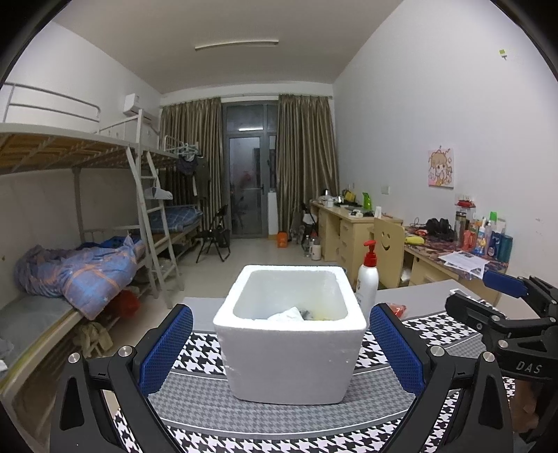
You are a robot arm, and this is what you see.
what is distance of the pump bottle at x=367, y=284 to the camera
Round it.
About 15 in
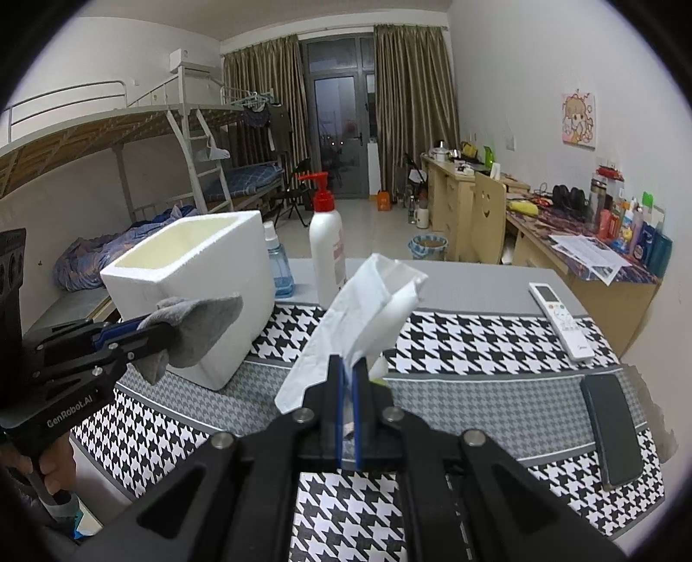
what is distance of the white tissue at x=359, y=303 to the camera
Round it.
About 5 in
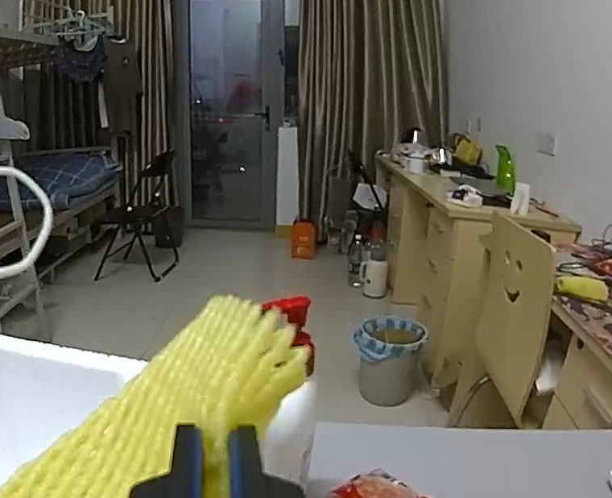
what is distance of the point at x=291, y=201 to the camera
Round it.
About 153 in
